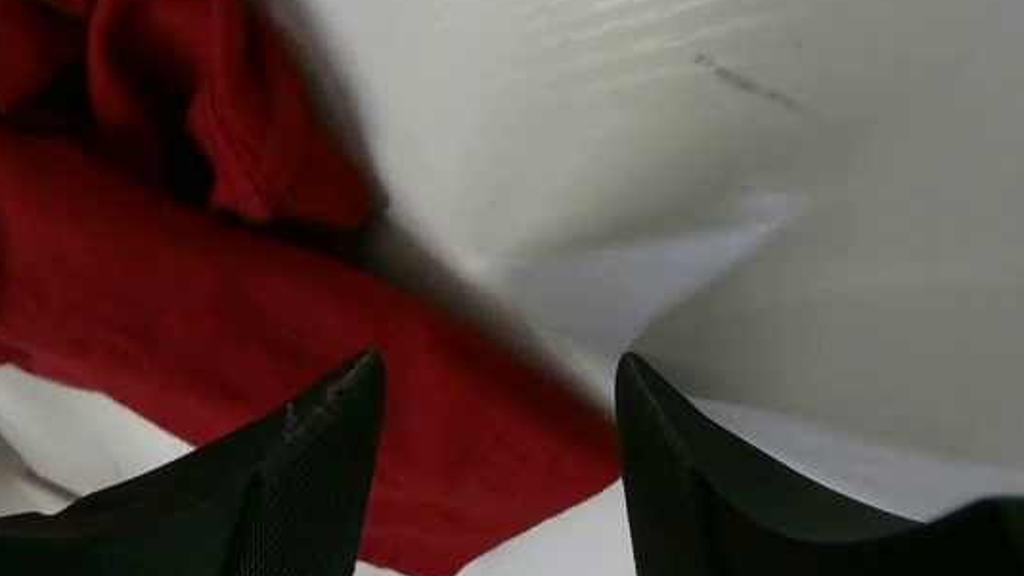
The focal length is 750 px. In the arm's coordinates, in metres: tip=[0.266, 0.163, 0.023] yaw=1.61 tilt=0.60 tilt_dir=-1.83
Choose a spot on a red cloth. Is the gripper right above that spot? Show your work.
Red cloth: pixel (113, 148)
Spot straight below the gripper: (534, 329)
Error right in the picture ≈ -0.089 m
Error up in the picture ≈ 0.029 m
Picture right, in the arm's axes = (cos(yaw), sin(yaw)) = (cos(1.61), sin(1.61)) = (-0.039, 0.999)
Picture up, in the arm's axes = (-sin(yaw), cos(yaw)) = (-0.999, -0.039)
Move = error right × picture right + error up × picture up = -0.089 × (-0.039, 0.999) + 0.029 × (-0.999, -0.039) = (-0.026, -0.090) m
Target = tip + move = (0.266, 0.163) + (-0.026, -0.090) = (0.240, 0.073) m
Distance to move = √((-0.026)² + (-0.090)²) = 0.094 m
Lined up (within 0.02 m)? 0.094 ≥ 0.02, so no
